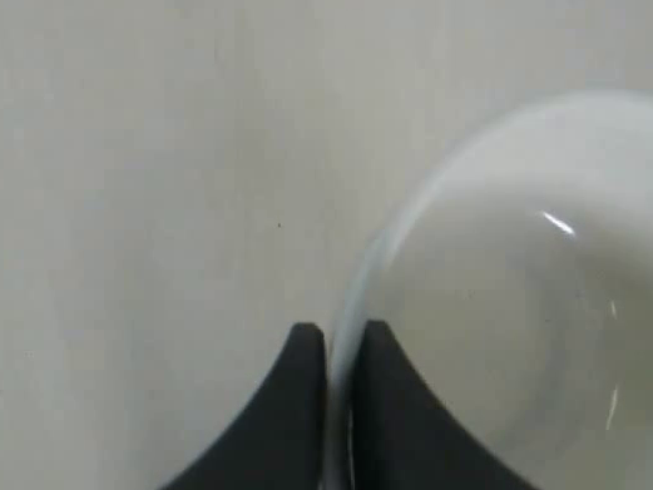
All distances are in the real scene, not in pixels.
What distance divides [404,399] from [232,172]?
0.763 feet

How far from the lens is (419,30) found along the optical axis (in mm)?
346

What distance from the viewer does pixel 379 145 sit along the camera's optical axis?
334 mm

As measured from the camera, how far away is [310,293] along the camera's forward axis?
1.043ft

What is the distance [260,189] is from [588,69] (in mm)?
229

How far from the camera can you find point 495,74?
0.362m

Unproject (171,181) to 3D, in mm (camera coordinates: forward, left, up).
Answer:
(297, 74, 31)

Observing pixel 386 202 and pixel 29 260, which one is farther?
pixel 386 202

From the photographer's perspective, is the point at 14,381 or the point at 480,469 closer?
the point at 480,469

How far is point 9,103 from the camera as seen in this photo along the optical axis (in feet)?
0.904

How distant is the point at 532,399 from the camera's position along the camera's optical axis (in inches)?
6.25

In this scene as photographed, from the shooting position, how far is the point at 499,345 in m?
0.157

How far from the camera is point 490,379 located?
0.156 metres

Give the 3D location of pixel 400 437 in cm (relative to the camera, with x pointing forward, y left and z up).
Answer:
(7.9, -0.9, -2.4)

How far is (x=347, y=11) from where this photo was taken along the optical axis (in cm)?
33.2

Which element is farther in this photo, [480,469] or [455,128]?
[455,128]

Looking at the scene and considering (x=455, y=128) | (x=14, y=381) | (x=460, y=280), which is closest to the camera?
(x=460, y=280)

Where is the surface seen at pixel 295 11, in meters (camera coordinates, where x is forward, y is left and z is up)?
(0.322, 0.017, 0.124)

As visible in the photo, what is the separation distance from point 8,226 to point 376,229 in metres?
0.175

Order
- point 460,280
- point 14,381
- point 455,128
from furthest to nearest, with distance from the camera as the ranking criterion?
1. point 455,128
2. point 14,381
3. point 460,280

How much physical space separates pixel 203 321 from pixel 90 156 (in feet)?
0.305

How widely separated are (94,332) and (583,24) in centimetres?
33.8
